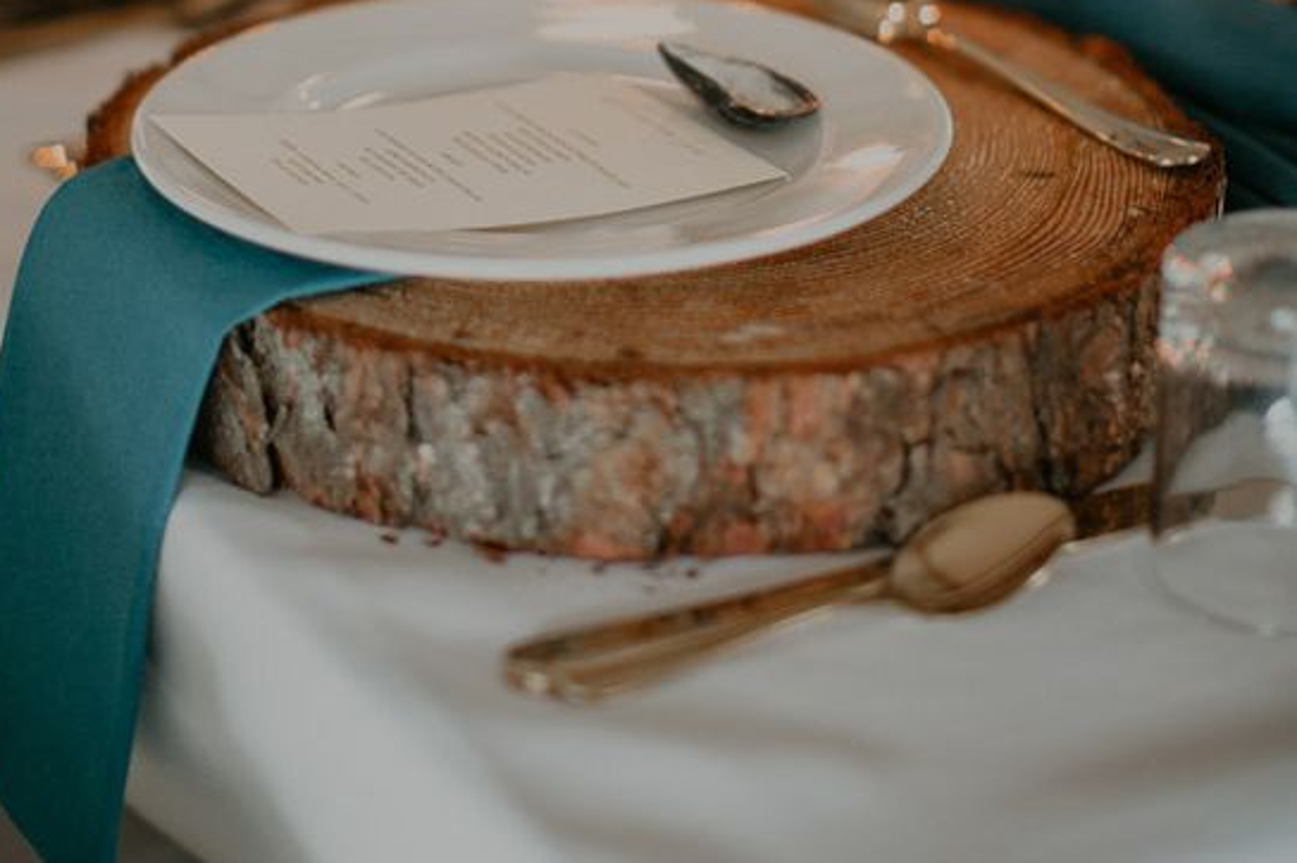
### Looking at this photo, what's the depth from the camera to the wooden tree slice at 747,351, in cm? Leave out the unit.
92

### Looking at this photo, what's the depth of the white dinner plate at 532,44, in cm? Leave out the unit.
112

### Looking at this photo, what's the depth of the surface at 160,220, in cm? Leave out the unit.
100

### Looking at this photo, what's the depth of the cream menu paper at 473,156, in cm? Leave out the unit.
101

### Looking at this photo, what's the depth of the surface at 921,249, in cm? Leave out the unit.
98

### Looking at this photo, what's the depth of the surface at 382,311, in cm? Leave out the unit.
95

